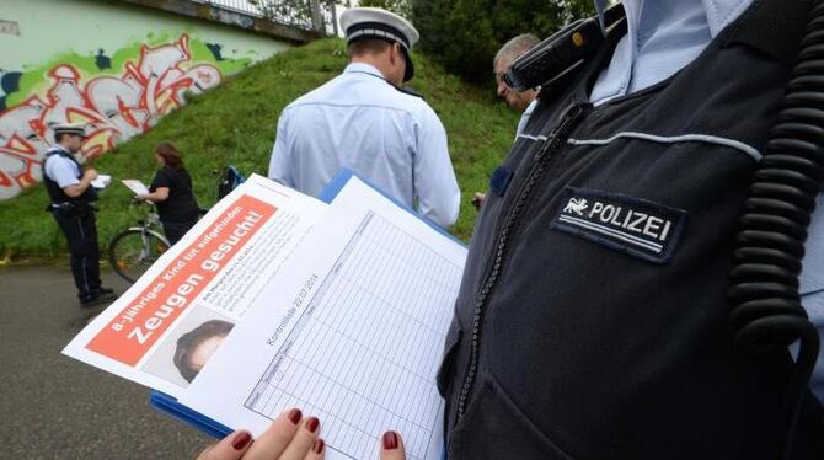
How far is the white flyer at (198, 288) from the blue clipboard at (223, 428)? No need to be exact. 4 inches
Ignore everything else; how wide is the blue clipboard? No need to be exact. 9 inches
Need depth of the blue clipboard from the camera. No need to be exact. 16 inches
